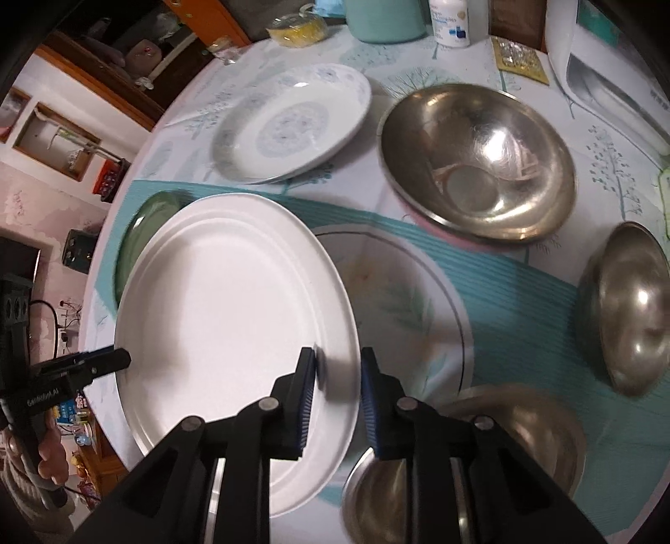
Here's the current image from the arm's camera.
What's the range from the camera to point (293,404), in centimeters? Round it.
about 8 cm

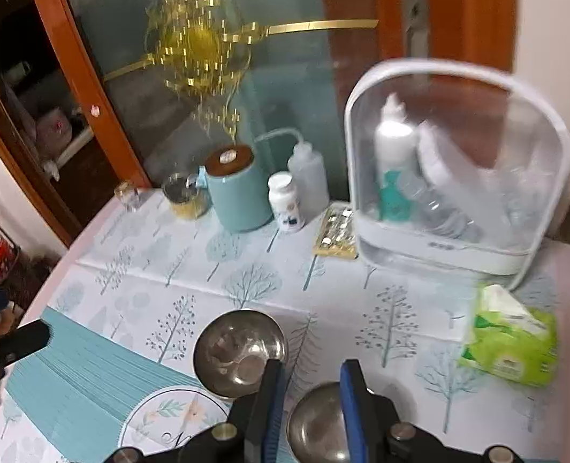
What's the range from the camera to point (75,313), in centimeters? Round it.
about 56 cm

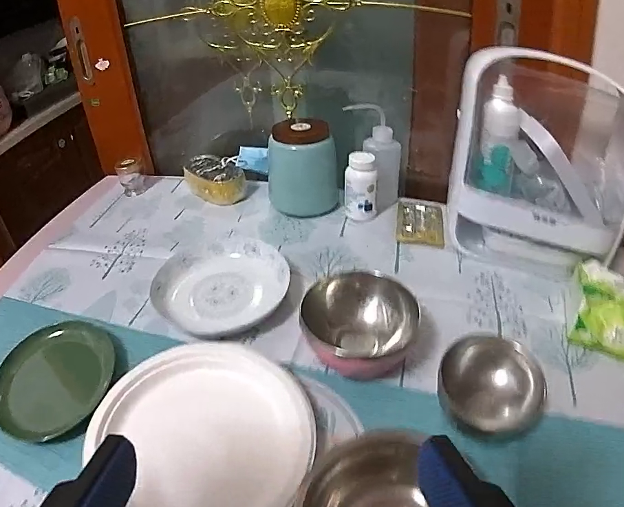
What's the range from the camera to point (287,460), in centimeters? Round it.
about 35 cm

